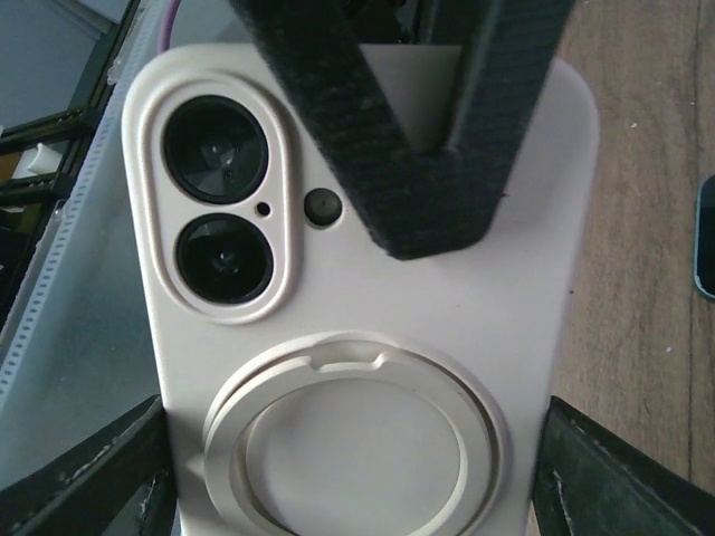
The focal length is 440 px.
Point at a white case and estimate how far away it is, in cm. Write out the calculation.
Position in the image: (369, 399)
Opposite edges: (145, 290), (569, 290)
Apparent size = 569 - 145 = 424 px
Real size: about 7.4 cm
Distance from the camera = focal length * real size / apparent size = 440 * 7.4 / 424 = 7.7 cm
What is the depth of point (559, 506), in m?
0.080
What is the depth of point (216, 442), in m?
0.081
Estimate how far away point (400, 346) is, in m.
0.078
